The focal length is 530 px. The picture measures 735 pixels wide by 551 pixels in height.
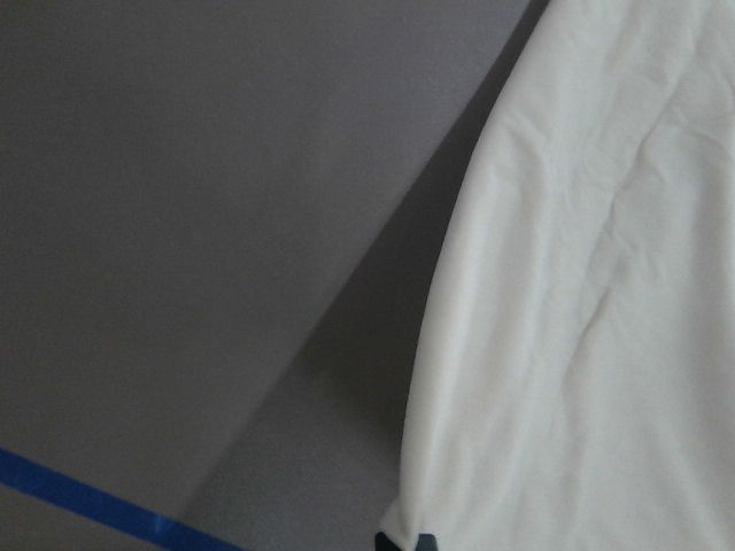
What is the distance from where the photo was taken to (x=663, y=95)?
24.4 centimetres

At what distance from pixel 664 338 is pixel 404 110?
0.543 feet

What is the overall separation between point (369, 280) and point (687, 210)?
0.166m

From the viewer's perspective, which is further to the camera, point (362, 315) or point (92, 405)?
point (362, 315)

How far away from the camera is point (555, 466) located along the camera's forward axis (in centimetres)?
22.8

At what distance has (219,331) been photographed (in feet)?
0.600

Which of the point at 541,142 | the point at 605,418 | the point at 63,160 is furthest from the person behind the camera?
the point at 605,418

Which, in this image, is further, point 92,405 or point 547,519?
point 547,519

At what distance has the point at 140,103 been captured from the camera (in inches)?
6.63

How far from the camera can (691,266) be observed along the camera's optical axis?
0.259 meters

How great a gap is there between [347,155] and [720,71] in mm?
197

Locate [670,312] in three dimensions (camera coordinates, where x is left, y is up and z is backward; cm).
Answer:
(-14.4, -1.6, -25.4)

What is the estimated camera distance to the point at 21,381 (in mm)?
163

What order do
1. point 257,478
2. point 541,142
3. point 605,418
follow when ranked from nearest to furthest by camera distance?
point 257,478
point 541,142
point 605,418

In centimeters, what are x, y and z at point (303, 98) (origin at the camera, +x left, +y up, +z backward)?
(2.2, 6.3, -18.6)

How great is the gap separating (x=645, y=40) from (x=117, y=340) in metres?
0.249

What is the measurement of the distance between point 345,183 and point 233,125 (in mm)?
43

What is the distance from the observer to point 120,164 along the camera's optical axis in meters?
0.168

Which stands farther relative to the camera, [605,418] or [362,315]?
[605,418]

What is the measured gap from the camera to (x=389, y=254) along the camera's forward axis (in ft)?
0.666

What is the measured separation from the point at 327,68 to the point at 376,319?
0.093 meters

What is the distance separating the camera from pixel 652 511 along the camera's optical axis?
257 millimetres

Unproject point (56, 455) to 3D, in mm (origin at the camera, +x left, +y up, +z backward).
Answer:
(98, -56, -168)
